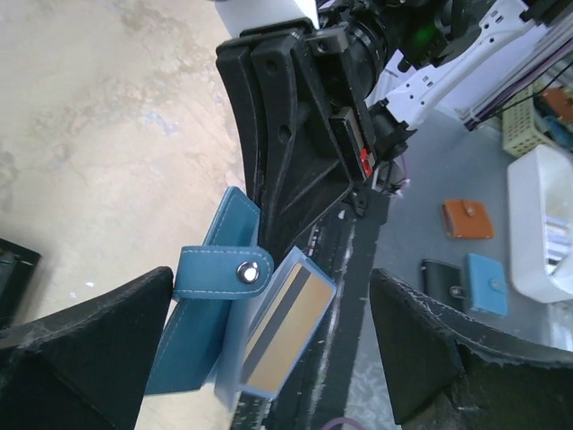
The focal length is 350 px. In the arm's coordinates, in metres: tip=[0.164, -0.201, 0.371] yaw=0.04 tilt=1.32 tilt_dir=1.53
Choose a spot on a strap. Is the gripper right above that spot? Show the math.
Strap: pixel (216, 272)
Spot straight below the gripper: (271, 276)
Gap right in the image ≈ -0.023 m
Gap up in the image ≈ 0.000 m
Image right, in the arm's axes = (cos(yaw), sin(yaw)) = (cos(0.04), sin(0.04)) = (0.999, 0.040)
Image up, in the arm's axes = (-sin(yaw), cos(yaw)) = (-0.040, 0.999)
Move = gap right * image right + gap up * image up = -0.023 * (0.999, 0.040) + 0.000 * (-0.040, 0.999) = (-0.023, -0.001) m
Goal = tip + move = (0.164, -0.201) + (-0.023, -0.001) = (0.141, -0.202) m
Distance to move = sqrt((-0.023)^2 + (-0.001)^2) = 0.023 m
Lined up (within 0.02 m)? 0.023 >= 0.02, so no
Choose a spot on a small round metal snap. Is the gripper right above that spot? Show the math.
Small round metal snap: pixel (244, 270)
Spot straight below the gripper: (271, 276)
Gap right in the image ≈ -0.013 m
Gap up in the image ≈ 0.001 m
Image right, in the arm's axes = (cos(yaw), sin(yaw)) = (cos(0.04), sin(0.04)) = (0.999, 0.040)
Image up, in the arm's axes = (-sin(yaw), cos(yaw)) = (-0.040, 0.999)
Move = gap right * image right + gap up * image up = -0.013 * (0.999, 0.040) + 0.001 * (-0.040, 0.999) = (-0.013, 0.000) m
Goal = tip + move = (0.164, -0.201) + (-0.013, 0.000) = (0.151, -0.201) m
Distance to move = sqrt((-0.013)^2 + 0.000^2) = 0.013 m
Lined up (within 0.02 m)? 0.013 < 0.02, so yes
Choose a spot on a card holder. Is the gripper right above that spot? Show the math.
Card holder: pixel (192, 349)
Spot straight below the gripper: (271, 276)
Gap right in the image ≈ -0.027 m
Gap up in the image ≈ -0.024 m
Image right, in the arm's axes = (cos(yaw), sin(yaw)) = (cos(0.04), sin(0.04)) = (0.999, 0.040)
Image up, in the arm's axes = (-sin(yaw), cos(yaw)) = (-0.040, 0.999)
Move = gap right * image right + gap up * image up = -0.027 * (0.999, 0.040) + (-0.024) * (-0.040, 0.999) = (-0.026, -0.025) m
Goal = tip + move = (0.164, -0.201) + (-0.026, -0.025) = (0.138, -0.226) m
Distance to move = sqrt((-0.026)^2 + (-0.025)^2) = 0.036 m
Lined up (within 0.02 m)? 0.036 >= 0.02, so no
